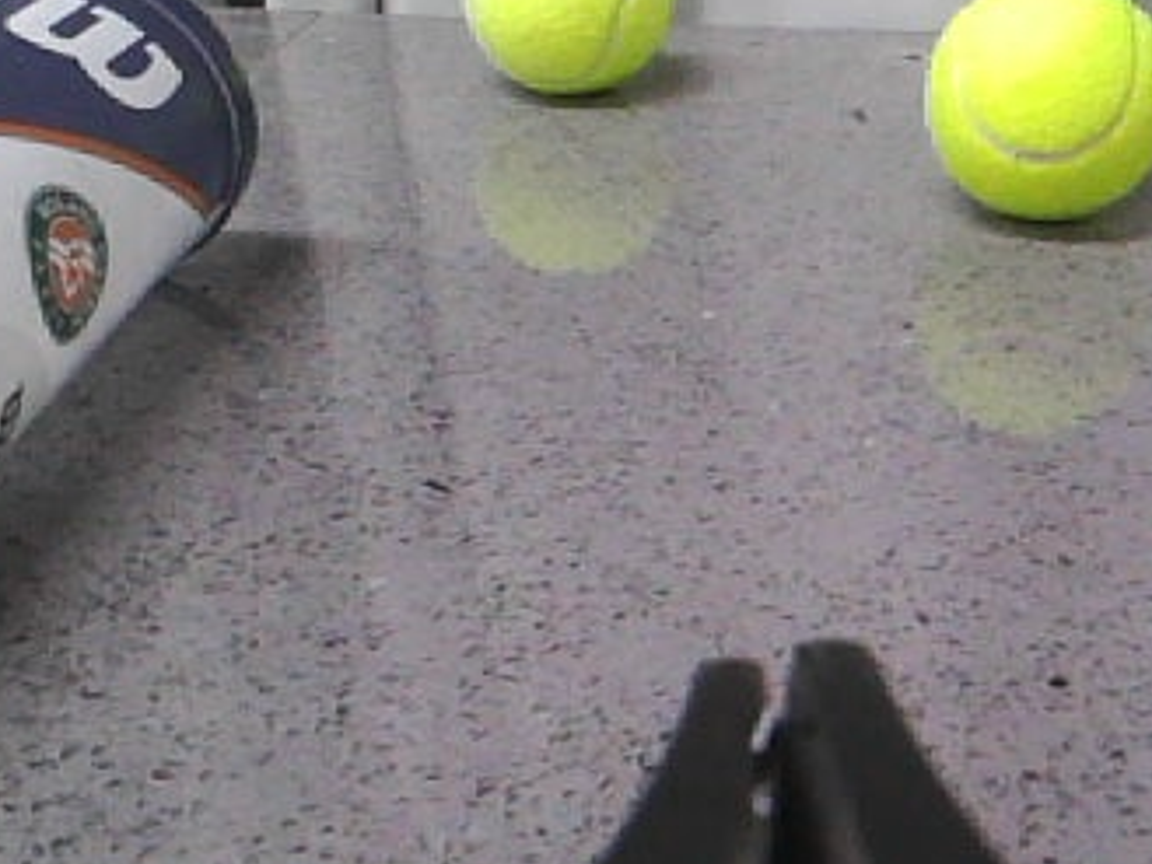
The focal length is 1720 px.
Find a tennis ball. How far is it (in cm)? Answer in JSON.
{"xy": [1052, 96], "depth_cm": 44.3}
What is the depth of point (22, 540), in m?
0.309
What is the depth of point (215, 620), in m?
0.287
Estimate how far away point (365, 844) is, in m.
0.238
